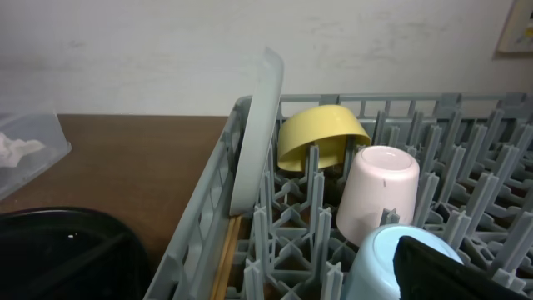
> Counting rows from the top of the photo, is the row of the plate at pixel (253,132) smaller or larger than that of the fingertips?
smaller
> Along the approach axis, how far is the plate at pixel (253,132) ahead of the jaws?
13.1 cm
